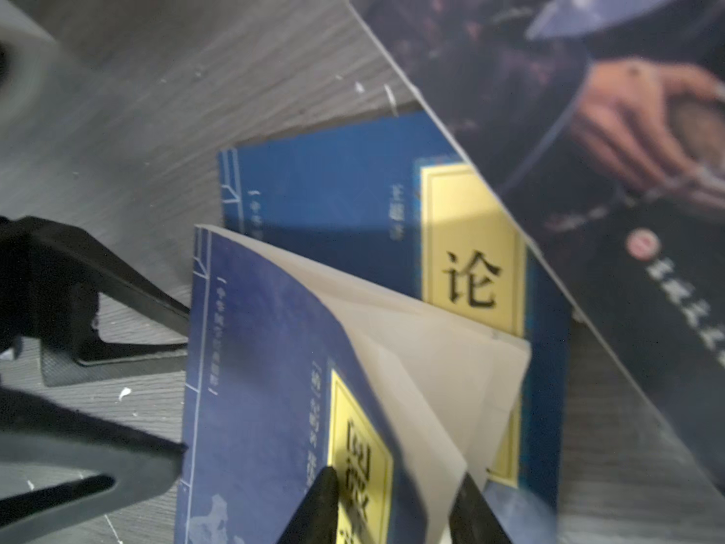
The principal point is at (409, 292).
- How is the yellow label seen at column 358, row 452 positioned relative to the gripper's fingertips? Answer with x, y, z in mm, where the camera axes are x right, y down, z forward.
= (-11, -10, -5)
